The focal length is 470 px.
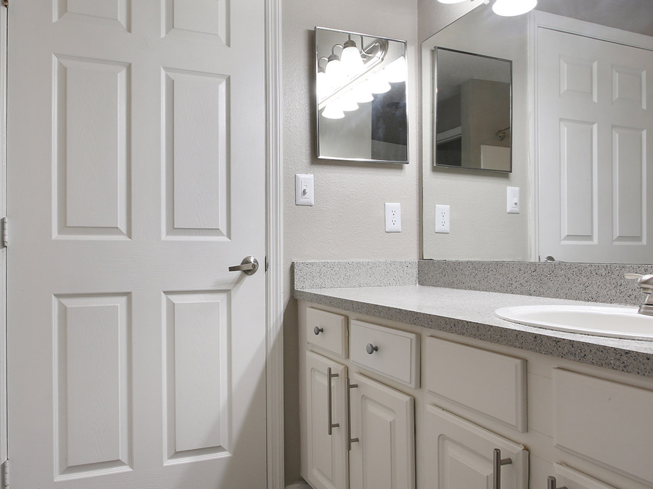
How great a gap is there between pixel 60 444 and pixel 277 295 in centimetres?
84

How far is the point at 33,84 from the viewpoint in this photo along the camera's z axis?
4.50 feet

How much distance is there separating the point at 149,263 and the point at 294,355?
0.63 metres

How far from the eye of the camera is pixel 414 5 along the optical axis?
6.57 ft

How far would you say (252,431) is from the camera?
161 centimetres

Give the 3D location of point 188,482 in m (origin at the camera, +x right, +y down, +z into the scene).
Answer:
(-0.47, 0.80, 1.51)

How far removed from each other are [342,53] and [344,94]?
16 centimetres

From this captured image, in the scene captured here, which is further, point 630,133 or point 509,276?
point 509,276

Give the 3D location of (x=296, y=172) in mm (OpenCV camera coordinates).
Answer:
(-114, -266, 1737)

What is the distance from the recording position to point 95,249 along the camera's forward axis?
1.42 m

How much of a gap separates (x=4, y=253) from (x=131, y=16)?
856 mm

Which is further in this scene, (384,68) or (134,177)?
(384,68)

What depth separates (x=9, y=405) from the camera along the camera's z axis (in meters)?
1.31

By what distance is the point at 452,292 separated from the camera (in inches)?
64.4

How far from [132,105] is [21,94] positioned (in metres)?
0.32

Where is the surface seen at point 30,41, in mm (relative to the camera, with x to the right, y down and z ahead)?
(-905, -621, 1369)

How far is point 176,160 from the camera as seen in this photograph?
154cm

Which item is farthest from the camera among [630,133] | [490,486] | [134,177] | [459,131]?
[459,131]

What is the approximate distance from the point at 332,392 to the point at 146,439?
2.08 ft

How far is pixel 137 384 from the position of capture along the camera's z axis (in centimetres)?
145

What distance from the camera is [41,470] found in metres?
1.33

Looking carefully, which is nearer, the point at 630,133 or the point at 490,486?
the point at 490,486

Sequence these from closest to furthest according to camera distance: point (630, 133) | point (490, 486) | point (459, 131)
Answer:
point (490, 486)
point (630, 133)
point (459, 131)
